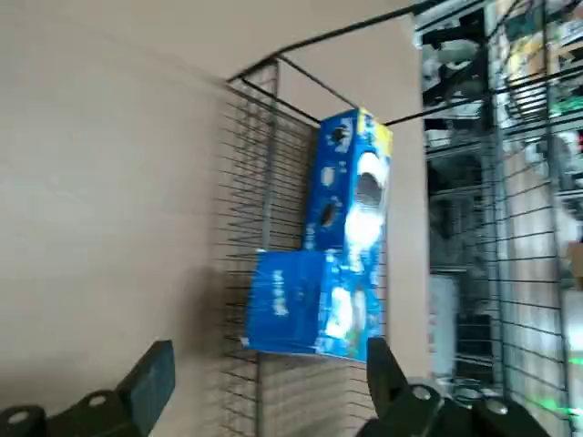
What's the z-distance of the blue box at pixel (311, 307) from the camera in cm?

21.4 centimeters

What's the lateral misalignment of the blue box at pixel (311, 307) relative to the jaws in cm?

right 1.9 centimeters

